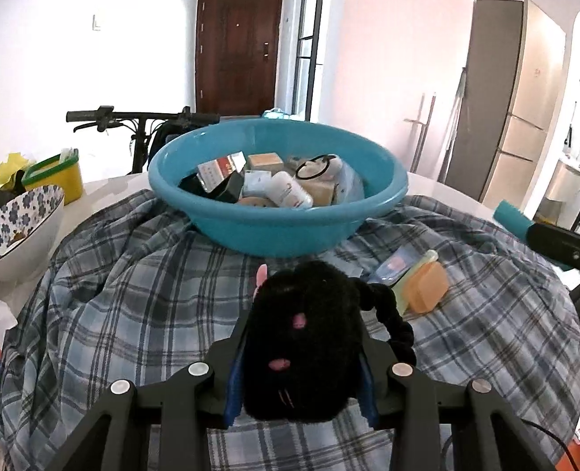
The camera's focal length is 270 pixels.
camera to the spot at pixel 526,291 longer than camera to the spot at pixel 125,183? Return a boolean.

False

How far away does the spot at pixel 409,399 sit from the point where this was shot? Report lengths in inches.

It's 2.4 inches away.

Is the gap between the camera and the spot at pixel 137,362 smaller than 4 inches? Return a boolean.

False

